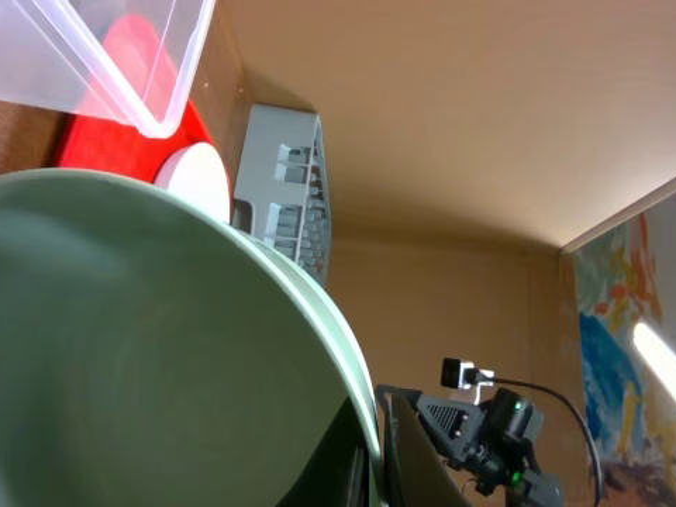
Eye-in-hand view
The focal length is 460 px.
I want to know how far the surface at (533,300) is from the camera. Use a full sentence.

From the lens, the surface at (533,300) is about 115.2 centimeters away.

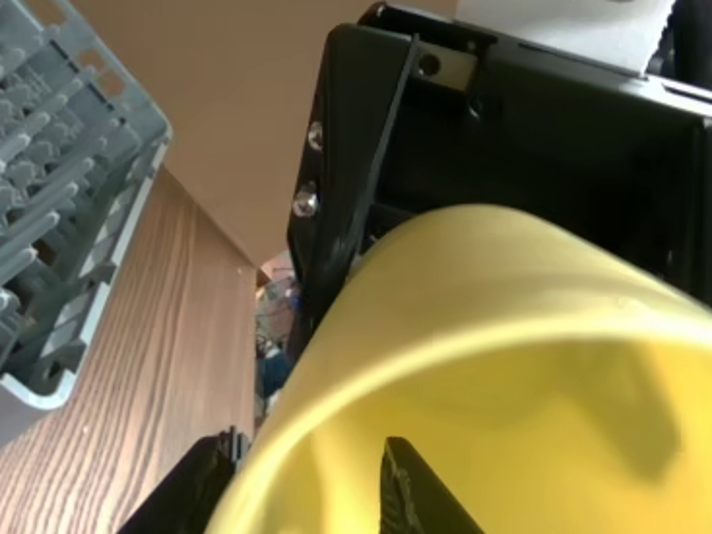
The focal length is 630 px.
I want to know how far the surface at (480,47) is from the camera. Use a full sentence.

From the lens, the surface at (480,47) is about 15.8 centimeters away.

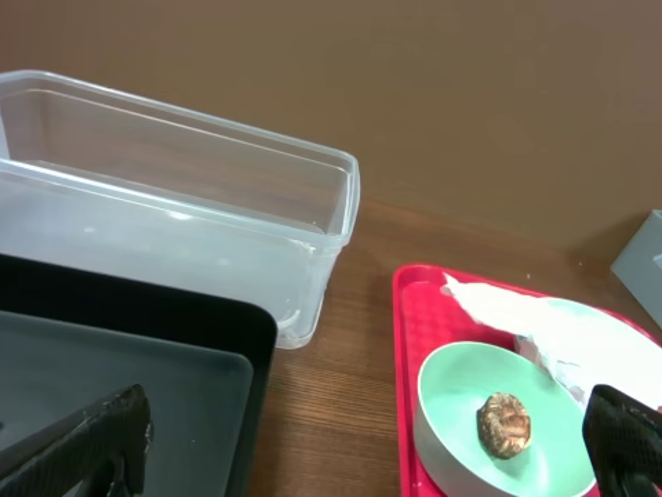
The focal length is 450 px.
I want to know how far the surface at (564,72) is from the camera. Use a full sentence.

From the lens, the surface at (564,72) is about 51.6 centimeters away.

